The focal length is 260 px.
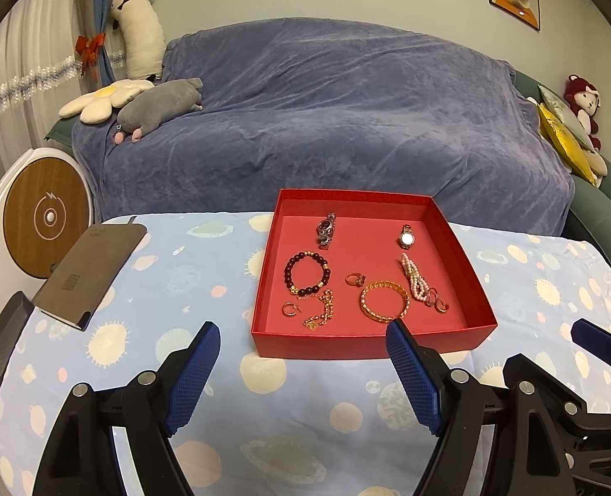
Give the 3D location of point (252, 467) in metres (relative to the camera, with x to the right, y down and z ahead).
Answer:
(-0.044, 0.181, 0.153)

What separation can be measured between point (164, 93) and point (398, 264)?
1.103m

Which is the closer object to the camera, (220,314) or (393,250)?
(220,314)

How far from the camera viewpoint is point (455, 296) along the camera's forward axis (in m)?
0.285

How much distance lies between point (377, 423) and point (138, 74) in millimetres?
1863

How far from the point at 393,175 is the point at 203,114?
0.796m

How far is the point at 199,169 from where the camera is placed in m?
0.784

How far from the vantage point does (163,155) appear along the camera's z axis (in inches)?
30.14

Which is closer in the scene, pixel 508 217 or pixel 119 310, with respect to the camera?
pixel 119 310

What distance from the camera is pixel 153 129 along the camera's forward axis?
82.4 cm

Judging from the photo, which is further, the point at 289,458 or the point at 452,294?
the point at 452,294

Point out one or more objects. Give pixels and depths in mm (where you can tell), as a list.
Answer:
- pale dial [406,236]: 351 mm
- pearl strand [414,279]
- dark bead bracelet [307,274]
- gold chain [329,312]
- red tray [368,347]: 212 mm
- small gold hoop [289,309]

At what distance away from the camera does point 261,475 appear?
147 mm

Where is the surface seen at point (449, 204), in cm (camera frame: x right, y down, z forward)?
(49.0, -15.2, 77.9)

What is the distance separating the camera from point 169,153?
0.764 m

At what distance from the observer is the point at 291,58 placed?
0.944 metres

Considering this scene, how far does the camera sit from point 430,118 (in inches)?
35.51

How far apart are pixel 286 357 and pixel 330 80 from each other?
1.103 m
